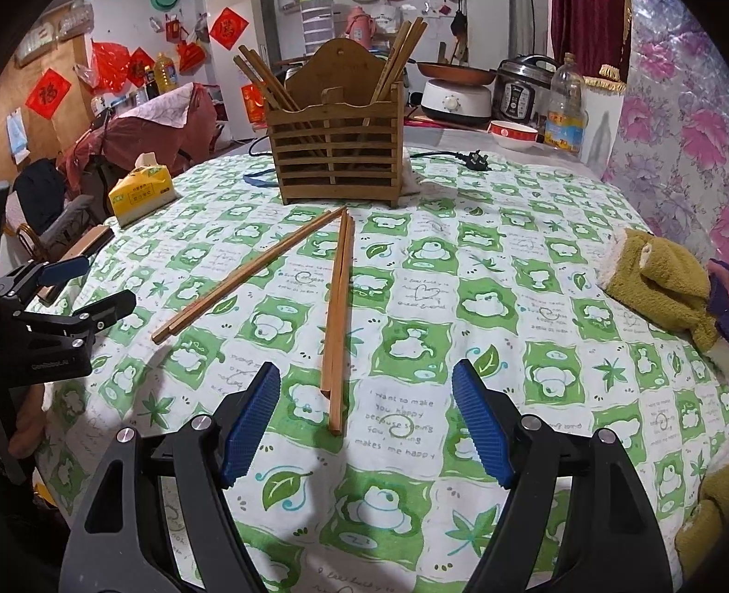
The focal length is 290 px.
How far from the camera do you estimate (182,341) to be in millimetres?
174

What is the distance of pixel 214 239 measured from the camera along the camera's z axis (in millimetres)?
273

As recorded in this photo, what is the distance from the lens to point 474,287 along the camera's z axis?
0.20 meters

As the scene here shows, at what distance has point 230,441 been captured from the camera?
0.07 m

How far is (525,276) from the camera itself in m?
0.20

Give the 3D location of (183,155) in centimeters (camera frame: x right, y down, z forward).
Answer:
(-128.0, -98.8, 153.4)

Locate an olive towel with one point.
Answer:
[663,282]

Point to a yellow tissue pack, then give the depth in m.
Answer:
[141,194], 0.340 m

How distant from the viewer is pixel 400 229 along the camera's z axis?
0.860ft

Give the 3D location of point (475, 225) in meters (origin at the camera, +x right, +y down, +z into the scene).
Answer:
(0.110, -0.070, 0.262)

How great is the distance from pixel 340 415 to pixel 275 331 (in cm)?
7.6

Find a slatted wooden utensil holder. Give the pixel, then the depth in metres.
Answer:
(336, 148), 0.271 metres

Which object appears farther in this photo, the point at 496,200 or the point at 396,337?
the point at 496,200

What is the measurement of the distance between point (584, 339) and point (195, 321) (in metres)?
0.28

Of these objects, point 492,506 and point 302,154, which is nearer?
point 492,506

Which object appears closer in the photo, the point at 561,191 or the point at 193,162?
the point at 561,191

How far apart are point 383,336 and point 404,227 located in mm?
131

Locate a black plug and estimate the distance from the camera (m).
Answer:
[475, 161], 0.391 m

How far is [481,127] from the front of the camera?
695 mm

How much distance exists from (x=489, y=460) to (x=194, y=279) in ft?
0.84

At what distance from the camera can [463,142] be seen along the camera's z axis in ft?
1.88
